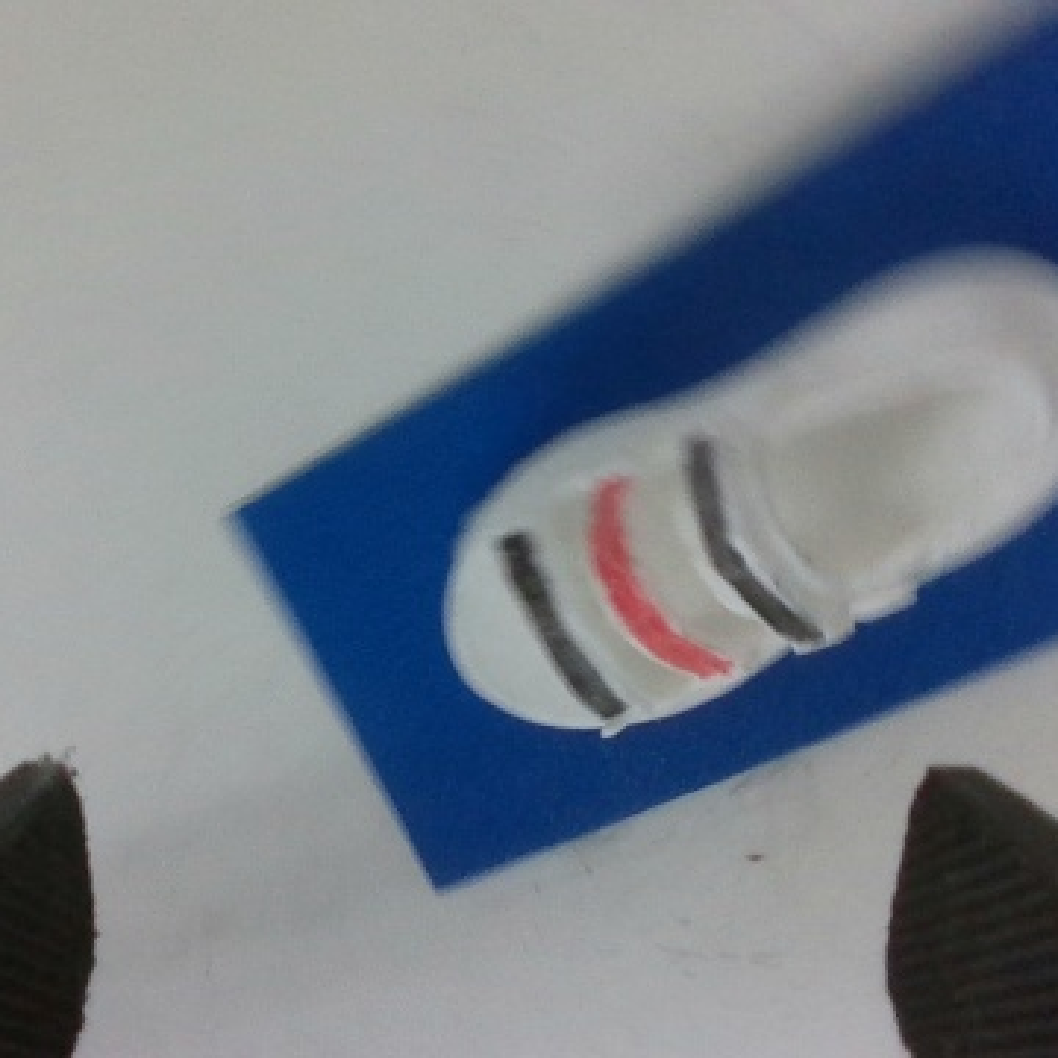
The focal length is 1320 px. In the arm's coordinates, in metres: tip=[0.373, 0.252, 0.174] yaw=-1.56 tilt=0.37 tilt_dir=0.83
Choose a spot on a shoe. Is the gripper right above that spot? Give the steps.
Shoe: pixel (742, 515)
Spot straight below the gripper: (632, 646)
Offset right in the picture ≈ 0.019 m
Offset up in the picture ≈ 0.025 m
Picture right, in the arm's axes = (cos(yaw), sin(yaw)) = (cos(-1.56), sin(-1.56)) = (0.011, -1.000)
Picture up, in the arm's axes = (-sin(yaw), cos(yaw)) = (1.000, 0.011)
Move = offset right × picture right + offset up × picture up = 0.019 × (0.011, -1.000) + 0.025 × (1.000, 0.011) = (0.025, -0.019) m
Target = tip + move = (0.373, 0.252) + (0.025, -0.019) = (0.398, 0.233) m
Length of the move = √(0.025² + (-0.019)²) = 0.031 m
Lined up (within 0.02 m)? 0.031 ≥ 0.02, so no
